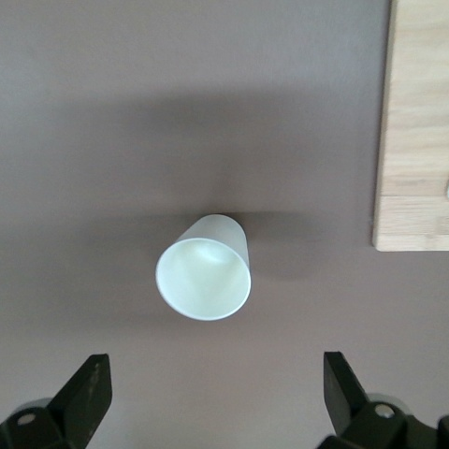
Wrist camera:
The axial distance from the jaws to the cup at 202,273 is 17.5 centimeters.
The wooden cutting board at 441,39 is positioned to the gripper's right.
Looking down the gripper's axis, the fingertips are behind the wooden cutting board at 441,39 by 12.5 centimeters.
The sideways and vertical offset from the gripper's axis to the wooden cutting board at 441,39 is 16.2 centimeters to the right and 18.6 centimeters up.
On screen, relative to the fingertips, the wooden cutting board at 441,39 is higher.
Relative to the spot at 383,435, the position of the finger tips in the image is higher.
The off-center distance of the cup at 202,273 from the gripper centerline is 2.3 centimeters to the left.
